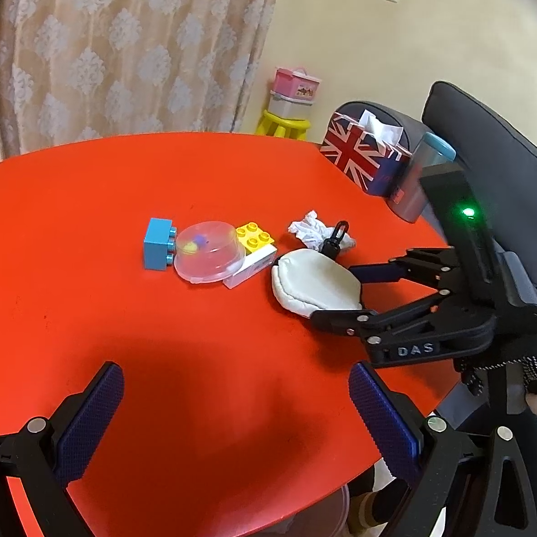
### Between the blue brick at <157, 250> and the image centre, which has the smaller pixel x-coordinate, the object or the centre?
the object

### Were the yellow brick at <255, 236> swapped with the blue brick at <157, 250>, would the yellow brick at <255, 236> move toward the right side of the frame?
no

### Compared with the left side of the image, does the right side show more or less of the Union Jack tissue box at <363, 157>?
more

